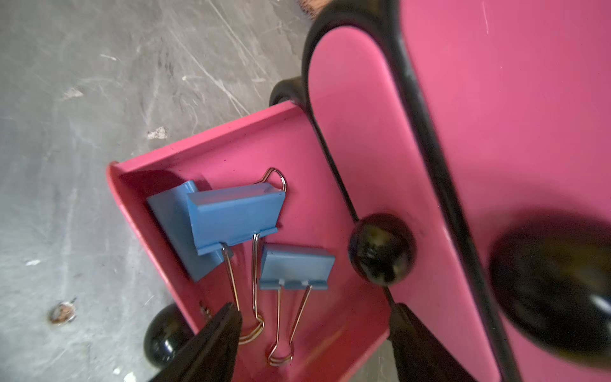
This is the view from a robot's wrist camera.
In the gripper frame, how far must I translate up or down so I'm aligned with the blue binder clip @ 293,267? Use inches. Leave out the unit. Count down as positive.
1.0

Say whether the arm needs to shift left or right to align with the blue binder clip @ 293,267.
left

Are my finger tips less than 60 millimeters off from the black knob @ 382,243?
Yes.

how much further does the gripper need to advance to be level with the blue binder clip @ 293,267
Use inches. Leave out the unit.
2.0

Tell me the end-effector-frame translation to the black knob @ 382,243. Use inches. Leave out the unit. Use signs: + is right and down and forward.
1.2, -1.1, 0.4

